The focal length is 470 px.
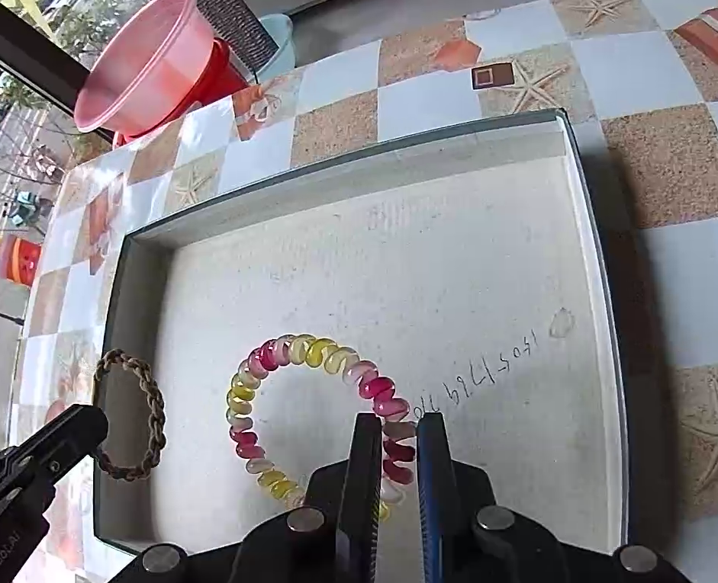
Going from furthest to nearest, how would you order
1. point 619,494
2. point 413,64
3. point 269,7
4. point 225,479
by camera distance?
1. point 269,7
2. point 413,64
3. point 225,479
4. point 619,494

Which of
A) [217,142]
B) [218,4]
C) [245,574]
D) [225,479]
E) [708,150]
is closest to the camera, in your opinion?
[245,574]

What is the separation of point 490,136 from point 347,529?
0.618 feet

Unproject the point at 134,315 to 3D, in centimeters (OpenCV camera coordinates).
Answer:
(-15.7, 1.5, 30.2)

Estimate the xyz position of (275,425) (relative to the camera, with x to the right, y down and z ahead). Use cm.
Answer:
(-4.4, 6.9, 23.3)

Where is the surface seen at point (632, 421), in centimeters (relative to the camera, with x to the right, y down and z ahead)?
(11.1, 5.3, 16.3)

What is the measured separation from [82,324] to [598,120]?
40.2 centimetres

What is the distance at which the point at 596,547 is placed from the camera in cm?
15.0

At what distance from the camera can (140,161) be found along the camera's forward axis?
39.4 cm

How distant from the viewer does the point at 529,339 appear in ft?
0.626

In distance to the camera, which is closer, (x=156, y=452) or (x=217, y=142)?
(x=156, y=452)

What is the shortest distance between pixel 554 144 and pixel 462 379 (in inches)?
4.78

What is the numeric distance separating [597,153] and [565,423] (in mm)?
133

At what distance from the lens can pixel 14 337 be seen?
7.518 feet

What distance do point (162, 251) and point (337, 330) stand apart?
168 mm

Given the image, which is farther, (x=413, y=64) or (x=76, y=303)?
(x=76, y=303)

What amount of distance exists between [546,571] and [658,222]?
18.2cm

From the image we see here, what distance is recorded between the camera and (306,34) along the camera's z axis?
4.214 feet

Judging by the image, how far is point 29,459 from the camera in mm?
148

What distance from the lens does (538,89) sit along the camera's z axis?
233 millimetres

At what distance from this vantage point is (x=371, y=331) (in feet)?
0.740

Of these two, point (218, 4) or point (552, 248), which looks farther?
point (218, 4)

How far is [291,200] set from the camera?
0.267 meters
